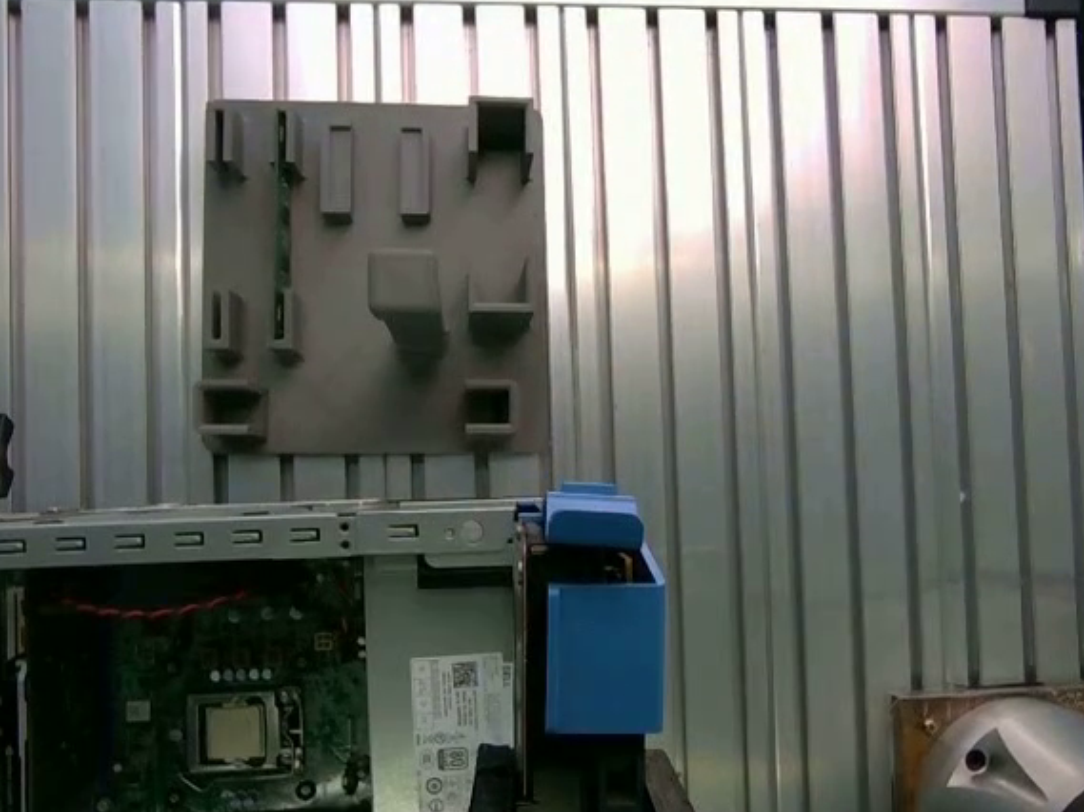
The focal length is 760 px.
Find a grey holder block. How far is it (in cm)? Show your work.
Pixel: (231, 403)
Opposite edges: (200, 411), (267, 411)
Apparent size = 267 − 200 = 67 px
Physical size ≈ 3.8 cm
Distance = focal length × physical size / apparent size = 760 × 3.8 / 67 = 43.1 cm
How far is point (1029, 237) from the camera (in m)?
0.503
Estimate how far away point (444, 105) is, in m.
0.464
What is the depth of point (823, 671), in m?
0.483
